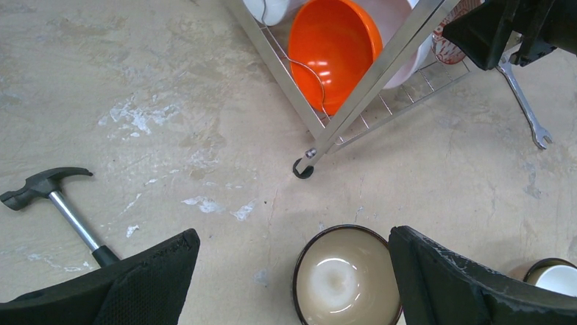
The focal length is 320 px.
How much more must the gripper move forward for its fingers to be level with the small hammer seen at <41, 187>? Tell me briefly.
Approximately 3.9 inches.

Should the jaws be shifted right to match up with the white bowl seen at <390, 20>?
Yes.

How far must the fingertips go to be at the orange bowl seen at <335, 42>? Tell me briefly.
Estimated at 9.3 inches.

